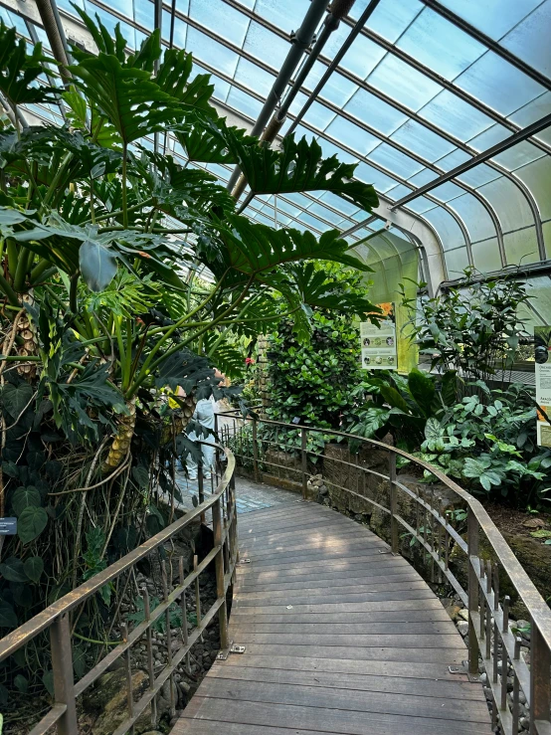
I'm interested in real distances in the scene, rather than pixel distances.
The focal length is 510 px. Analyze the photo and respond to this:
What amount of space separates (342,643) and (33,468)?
1.57 meters

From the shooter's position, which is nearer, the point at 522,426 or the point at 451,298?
the point at 522,426

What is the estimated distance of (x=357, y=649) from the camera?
2.27 m

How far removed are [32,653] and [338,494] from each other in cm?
325

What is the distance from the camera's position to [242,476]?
6.43 m

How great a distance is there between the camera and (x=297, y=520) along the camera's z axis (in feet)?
13.8

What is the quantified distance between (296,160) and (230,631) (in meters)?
2.17

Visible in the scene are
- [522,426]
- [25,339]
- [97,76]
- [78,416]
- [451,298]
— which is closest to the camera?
[97,76]

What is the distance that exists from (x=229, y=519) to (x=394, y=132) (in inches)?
175

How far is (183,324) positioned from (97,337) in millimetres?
343

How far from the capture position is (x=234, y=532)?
3146 millimetres

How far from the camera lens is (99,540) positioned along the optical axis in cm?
206

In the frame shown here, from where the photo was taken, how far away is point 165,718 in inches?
94.0

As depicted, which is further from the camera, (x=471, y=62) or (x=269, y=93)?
(x=269, y=93)

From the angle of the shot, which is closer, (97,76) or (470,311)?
(97,76)

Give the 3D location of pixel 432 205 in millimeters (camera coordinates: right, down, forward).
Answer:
(1993, -2062, 6508)

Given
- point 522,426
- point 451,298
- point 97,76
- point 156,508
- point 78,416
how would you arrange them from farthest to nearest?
point 451,298 → point 522,426 → point 156,508 → point 78,416 → point 97,76

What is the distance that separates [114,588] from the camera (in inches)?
98.1

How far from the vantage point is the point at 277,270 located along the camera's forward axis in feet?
6.81

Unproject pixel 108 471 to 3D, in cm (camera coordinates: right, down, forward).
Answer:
(-71, 45, 219)

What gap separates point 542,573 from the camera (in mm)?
3051

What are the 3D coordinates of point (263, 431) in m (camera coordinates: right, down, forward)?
(-0.16, 0.83, 6.63)

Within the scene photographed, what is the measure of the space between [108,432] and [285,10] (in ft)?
13.4
